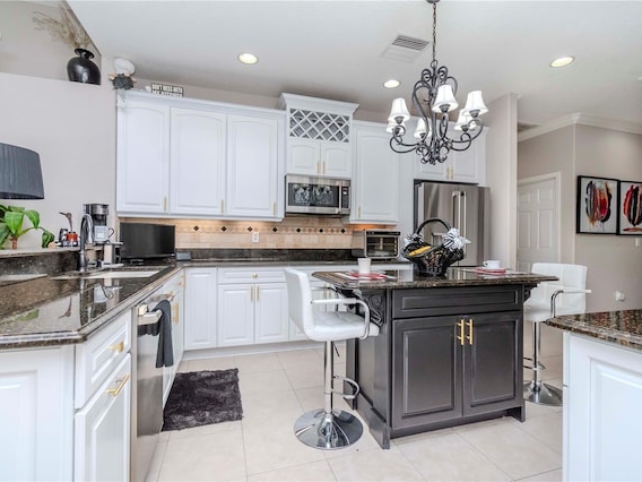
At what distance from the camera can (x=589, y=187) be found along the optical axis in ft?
14.8

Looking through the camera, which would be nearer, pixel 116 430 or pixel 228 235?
pixel 116 430

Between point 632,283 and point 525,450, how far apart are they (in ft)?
15.0

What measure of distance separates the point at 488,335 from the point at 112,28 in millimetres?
3603

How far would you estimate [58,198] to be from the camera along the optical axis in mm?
2907

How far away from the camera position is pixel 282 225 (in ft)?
13.1

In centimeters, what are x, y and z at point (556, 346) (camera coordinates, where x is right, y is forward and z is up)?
(248, 343, -111)

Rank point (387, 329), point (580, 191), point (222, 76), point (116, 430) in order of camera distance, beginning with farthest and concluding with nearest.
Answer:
point (580, 191), point (222, 76), point (387, 329), point (116, 430)

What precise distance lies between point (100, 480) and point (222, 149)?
9.82 feet

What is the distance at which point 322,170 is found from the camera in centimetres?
368

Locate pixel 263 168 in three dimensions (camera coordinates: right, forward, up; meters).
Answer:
(-0.62, 3.56, 0.79)

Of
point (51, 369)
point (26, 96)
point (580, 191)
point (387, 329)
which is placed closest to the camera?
point (51, 369)

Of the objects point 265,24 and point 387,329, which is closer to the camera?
point 387,329

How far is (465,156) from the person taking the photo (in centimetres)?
412

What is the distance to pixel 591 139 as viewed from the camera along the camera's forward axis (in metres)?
4.55

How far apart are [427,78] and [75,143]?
3062 millimetres

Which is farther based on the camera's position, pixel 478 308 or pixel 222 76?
pixel 222 76

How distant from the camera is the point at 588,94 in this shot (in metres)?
3.78

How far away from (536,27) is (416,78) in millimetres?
1117

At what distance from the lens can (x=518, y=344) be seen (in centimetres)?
201

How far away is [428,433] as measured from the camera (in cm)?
194

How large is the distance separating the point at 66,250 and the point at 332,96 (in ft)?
10.2

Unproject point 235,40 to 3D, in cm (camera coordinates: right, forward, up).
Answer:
(-73, 280, 171)
